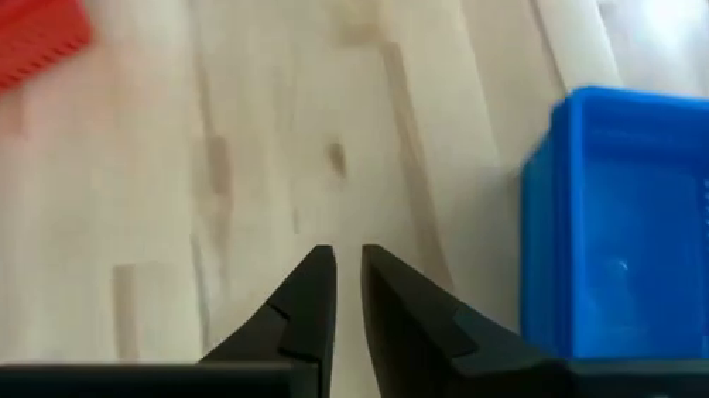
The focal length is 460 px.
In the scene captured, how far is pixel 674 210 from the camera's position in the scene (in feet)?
0.867

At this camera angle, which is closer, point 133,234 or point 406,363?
point 406,363

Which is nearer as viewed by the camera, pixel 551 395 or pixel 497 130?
pixel 551 395

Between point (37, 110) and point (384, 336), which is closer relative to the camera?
point (384, 336)

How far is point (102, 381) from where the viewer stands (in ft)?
0.108

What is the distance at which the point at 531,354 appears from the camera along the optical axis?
6.4cm

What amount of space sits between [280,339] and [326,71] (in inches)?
9.09

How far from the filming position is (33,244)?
0.754 ft

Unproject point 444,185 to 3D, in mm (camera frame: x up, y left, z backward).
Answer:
(8, -49, -262)

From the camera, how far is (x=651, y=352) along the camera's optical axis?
9.70 inches

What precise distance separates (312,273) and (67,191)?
213 millimetres

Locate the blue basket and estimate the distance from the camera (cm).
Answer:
[656,237], 26.1 cm

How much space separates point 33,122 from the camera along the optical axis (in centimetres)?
24.7

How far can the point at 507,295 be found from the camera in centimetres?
25.0

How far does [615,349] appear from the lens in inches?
9.66

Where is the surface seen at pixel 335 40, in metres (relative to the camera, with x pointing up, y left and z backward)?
(0.097, 0.012, -0.280)

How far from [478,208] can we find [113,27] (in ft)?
0.796

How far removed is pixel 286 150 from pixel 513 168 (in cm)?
12.9
